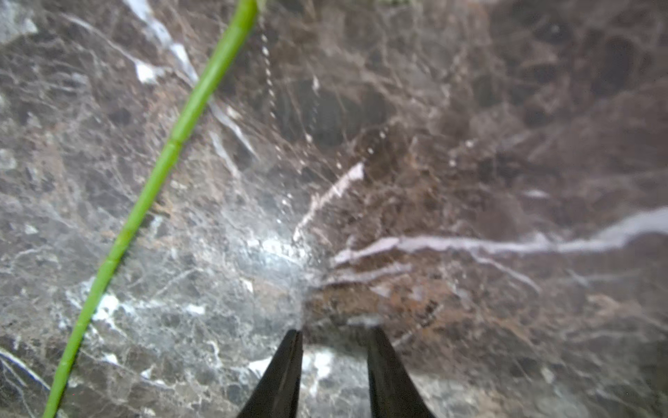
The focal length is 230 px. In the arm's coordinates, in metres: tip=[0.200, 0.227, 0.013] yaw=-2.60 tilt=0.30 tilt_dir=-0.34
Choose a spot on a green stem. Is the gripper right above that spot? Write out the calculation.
Green stem: at (230, 42)
Spot straight below the gripper: (335, 332)
Error right in the picture ≈ -0.035 m
Error up in the picture ≈ 0.103 m
Picture right, in the arm's axes = (cos(yaw), sin(yaw)) = (cos(-2.60), sin(-2.60)) = (-0.857, -0.516)
Picture up, in the arm's axes = (-sin(yaw), cos(yaw)) = (0.516, -0.857)
Move = error right * picture right + error up * picture up = -0.035 * (-0.857, -0.516) + 0.103 * (0.516, -0.857) = (0.083, -0.070) m
Goal = tip + move = (0.200, 0.227) + (0.083, -0.070) = (0.283, 0.157) m
Length of the move = sqrt(0.083^2 + (-0.070)^2) = 0.109 m
Lined up (within 0.02 m)? 0.109 >= 0.02, so no
